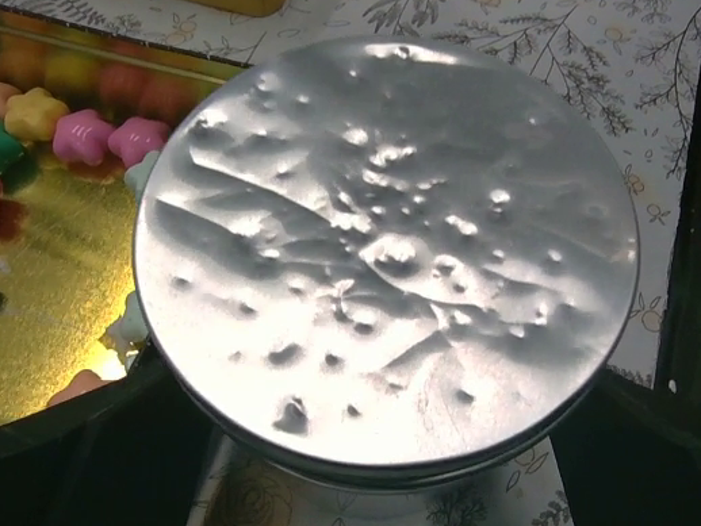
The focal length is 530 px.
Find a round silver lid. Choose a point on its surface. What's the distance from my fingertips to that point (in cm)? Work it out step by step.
Where the fingertips would meet: pixel (379, 351), depth ≈ 14.9 cm
Round silver lid: pixel (387, 263), depth ≈ 8.3 cm
Ahead = object depth - fingertip depth = 8.3 - 14.9 = -6.6 cm
Right of the fingertips ≈ 0.2 cm
Down from the fingertips ≈ -2.2 cm
Total distance = sqrt(ahead^2 + right^2 + down^2) = sqrt((-6.6)^2 + 0.2^2 + (-2.2)^2) = 7.0 cm
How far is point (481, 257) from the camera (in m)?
0.083
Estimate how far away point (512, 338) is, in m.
0.078
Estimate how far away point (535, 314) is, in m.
0.079
